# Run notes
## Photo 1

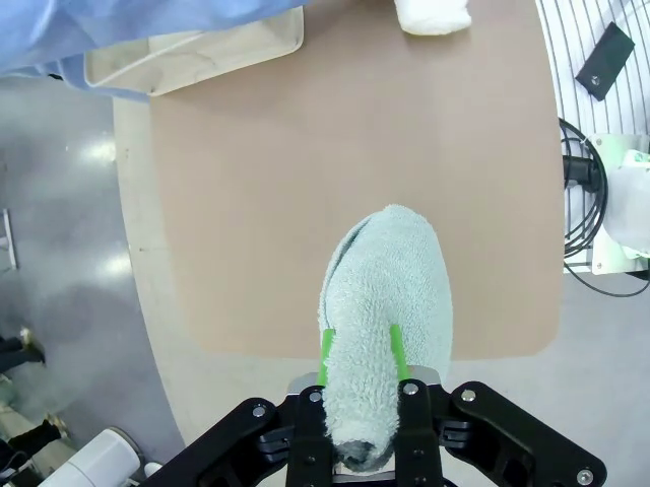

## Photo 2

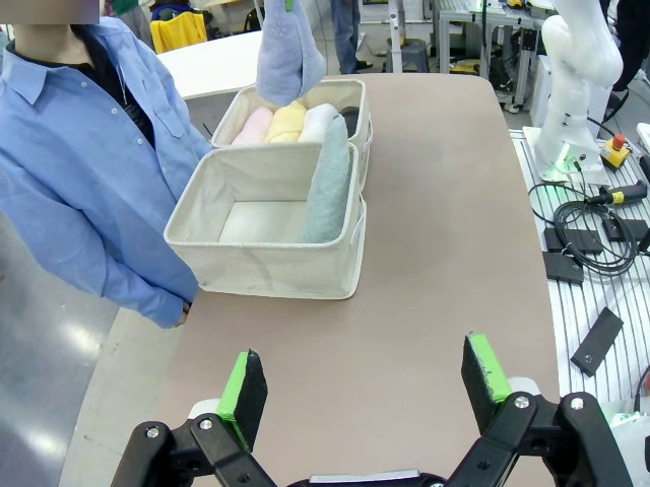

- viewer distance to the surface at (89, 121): 50.9 centimeters
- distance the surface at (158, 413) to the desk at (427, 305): 45.0 centimeters
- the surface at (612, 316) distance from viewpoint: 58.2 centimeters
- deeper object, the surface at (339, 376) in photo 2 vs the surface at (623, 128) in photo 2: the surface at (623, 128) in photo 2
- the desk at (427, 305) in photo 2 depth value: 54.2 centimeters
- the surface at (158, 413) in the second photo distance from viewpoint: 49.3 centimeters
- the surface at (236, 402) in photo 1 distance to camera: 174.2 centimeters
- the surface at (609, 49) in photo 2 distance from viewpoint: 53.0 centimeters
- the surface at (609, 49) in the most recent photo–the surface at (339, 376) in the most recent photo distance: 85.3 centimeters
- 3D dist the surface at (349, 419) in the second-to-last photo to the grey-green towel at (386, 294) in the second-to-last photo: 7.2 centimeters
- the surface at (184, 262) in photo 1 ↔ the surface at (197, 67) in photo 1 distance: 30.6 centimeters
